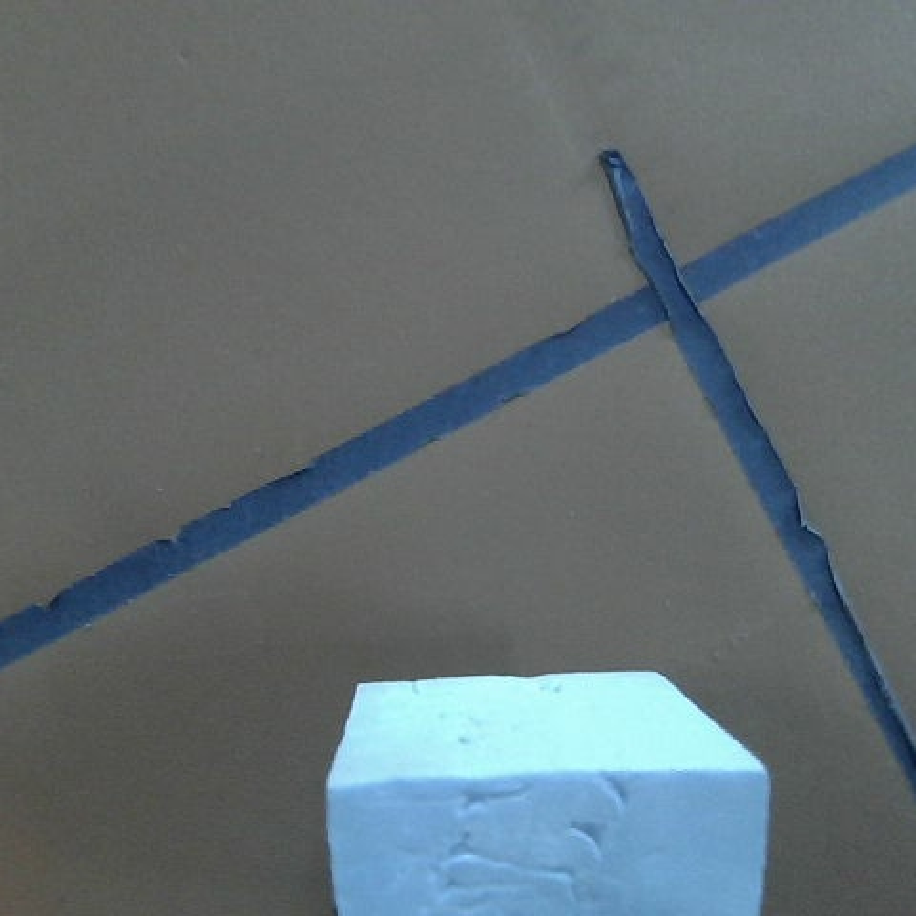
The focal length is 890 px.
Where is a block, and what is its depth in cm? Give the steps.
Position in the image: (556, 792)
Edges: (327, 793), (768, 793)
Size in pixels = 768 - 327 = 441 px
True size ≈ 6.5 cm
Depth = focal length · true size / size in pixels = 890 · 6.5 / 441 = 13.1 cm
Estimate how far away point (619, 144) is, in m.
0.218
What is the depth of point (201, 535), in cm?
20.8
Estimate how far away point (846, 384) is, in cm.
22.0
